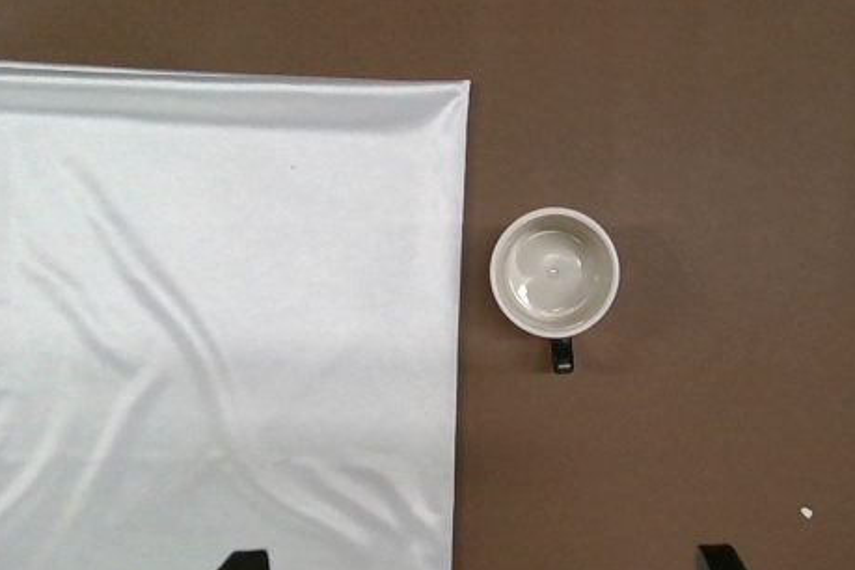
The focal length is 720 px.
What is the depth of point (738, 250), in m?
0.60
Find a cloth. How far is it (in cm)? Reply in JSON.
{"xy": [196, 272], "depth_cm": 61.4}
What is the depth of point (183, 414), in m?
0.62
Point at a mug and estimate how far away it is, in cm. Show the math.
Location: (556, 265)
Edges: (522, 329), (586, 216)
Apparent span = √((586 − 522)² + (329 − 216)²) = 130 px
Real span ≈ 10.4 cm
Distance from the camera = focal length × real span ÷ apparent span = 720 × 10.4 ÷ 130 = 57.6 cm
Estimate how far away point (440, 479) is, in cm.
61.2
